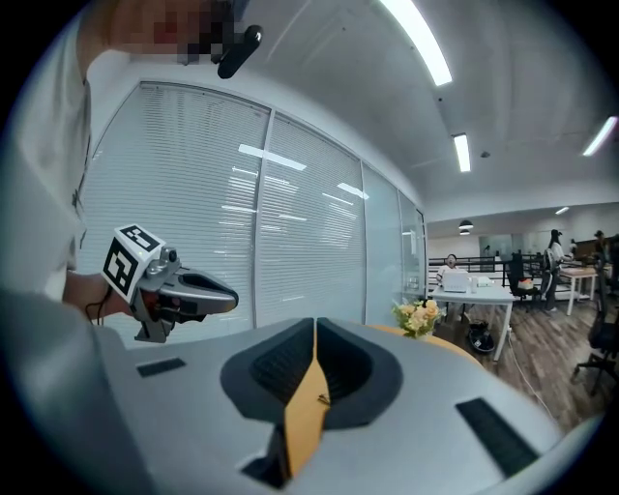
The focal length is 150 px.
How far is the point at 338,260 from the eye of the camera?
1.211 m

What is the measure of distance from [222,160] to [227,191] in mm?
212

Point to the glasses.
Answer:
(323, 397)

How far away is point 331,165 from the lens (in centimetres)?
123.9

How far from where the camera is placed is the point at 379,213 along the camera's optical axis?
1720mm

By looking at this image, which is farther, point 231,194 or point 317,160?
point 317,160

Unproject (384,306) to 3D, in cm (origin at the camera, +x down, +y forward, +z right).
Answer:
(78.4, 172.1, 91.1)

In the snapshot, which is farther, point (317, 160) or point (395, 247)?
point (395, 247)

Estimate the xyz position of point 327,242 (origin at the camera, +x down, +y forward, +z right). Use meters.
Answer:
(-0.040, 1.150, 0.100)

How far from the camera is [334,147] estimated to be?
129.3 centimetres

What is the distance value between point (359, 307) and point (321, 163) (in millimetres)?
1413

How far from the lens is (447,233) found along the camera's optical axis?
4217 mm

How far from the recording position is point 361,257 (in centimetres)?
142.4

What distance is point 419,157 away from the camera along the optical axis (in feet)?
8.897

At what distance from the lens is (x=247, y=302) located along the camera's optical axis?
0.769 m

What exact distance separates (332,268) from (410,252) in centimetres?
210.7

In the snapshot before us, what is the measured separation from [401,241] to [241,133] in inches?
96.77
